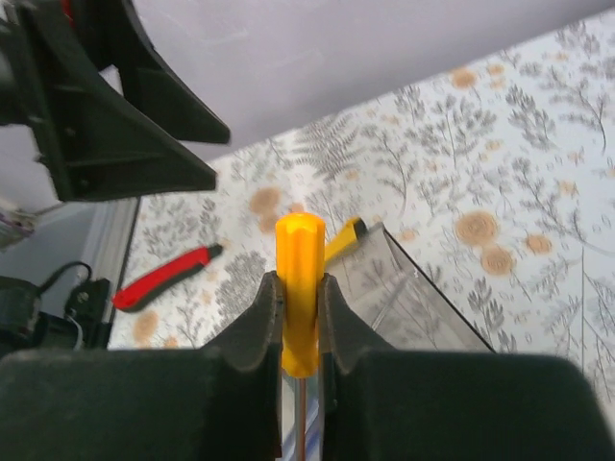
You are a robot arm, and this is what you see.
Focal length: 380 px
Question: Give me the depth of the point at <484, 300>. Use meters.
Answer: 0.33

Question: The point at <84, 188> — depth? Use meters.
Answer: 0.21

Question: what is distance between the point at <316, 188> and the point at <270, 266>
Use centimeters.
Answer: 12

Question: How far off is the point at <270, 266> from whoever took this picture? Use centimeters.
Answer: 44

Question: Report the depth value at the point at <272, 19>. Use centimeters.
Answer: 46

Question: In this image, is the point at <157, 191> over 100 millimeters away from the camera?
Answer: Yes

